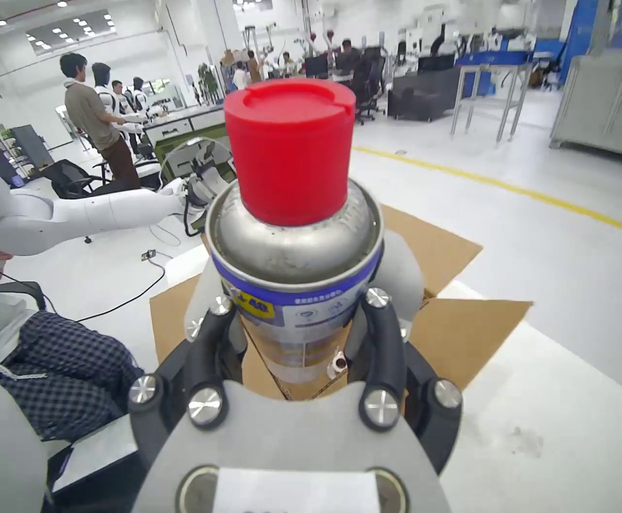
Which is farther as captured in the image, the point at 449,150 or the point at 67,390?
the point at 449,150

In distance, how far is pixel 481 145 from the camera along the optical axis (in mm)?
2750

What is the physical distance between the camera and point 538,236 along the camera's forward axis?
4.764 ft

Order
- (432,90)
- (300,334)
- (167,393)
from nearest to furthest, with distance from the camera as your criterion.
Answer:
(167,393), (300,334), (432,90)

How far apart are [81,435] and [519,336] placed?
112.3 cm

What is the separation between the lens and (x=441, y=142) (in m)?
2.98

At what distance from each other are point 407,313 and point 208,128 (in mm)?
2057

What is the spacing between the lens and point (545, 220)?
5.080 ft

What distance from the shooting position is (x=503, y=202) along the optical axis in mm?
1797

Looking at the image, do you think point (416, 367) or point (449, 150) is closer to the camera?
point (416, 367)

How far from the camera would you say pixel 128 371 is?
776mm

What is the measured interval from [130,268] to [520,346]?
2162mm

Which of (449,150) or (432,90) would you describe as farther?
(432,90)

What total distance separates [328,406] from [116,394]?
107.5 cm

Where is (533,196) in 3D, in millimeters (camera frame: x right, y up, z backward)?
(1955, 431, -1796)

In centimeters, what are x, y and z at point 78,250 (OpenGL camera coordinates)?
(-204.2, -2.6, -204.1)

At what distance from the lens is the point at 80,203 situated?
18.18 inches

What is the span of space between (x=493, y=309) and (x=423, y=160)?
2.91 m

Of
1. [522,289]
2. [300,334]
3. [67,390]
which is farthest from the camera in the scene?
[522,289]

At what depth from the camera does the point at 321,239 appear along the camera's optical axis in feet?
0.24

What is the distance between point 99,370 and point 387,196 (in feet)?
7.22

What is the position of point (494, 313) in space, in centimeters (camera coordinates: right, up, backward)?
(18.4, -6.2, -20.8)

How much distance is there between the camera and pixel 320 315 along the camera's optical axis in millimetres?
83
